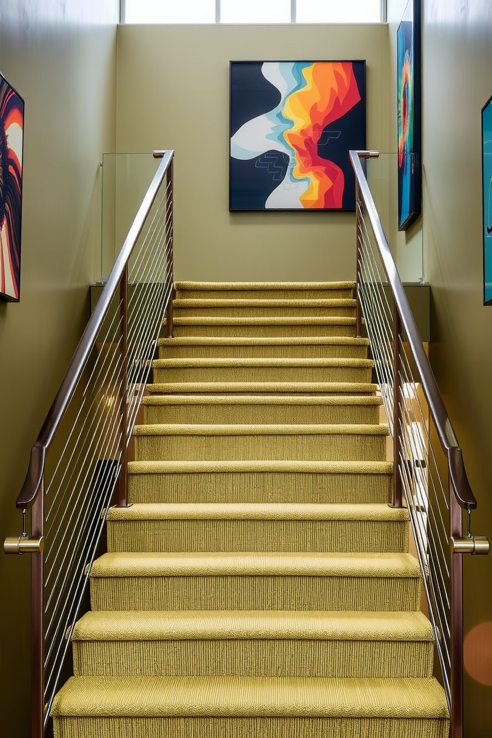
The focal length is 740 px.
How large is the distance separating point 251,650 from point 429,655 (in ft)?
1.86

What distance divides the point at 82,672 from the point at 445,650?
3.94ft

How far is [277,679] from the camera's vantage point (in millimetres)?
2338

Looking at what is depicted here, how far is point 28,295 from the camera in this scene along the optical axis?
295 cm

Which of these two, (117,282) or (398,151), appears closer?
(117,282)

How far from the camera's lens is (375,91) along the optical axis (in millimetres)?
5824

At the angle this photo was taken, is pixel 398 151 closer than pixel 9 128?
No

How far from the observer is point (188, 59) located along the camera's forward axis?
5.89 metres

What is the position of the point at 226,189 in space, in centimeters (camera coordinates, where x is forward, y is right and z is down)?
(587, -15, -141)

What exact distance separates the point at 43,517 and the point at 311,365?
1972mm

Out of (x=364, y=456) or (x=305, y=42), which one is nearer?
(x=364, y=456)

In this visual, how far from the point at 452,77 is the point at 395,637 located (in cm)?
247

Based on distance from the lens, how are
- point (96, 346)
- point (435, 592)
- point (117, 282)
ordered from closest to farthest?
point (435, 592) < point (117, 282) < point (96, 346)

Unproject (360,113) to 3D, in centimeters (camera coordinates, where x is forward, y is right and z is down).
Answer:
(581, 89, -199)

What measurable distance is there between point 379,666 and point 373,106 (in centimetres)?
462

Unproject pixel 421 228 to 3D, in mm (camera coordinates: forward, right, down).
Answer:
(4169, 984, -790)

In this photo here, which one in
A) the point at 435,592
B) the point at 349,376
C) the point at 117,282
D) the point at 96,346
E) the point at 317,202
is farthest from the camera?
the point at 317,202

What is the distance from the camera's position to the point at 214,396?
358 centimetres

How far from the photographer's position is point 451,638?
203 centimetres

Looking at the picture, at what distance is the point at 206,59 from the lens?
19.3 feet

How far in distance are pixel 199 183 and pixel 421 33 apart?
212 centimetres

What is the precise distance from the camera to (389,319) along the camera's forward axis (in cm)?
400

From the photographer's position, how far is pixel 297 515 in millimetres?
2775
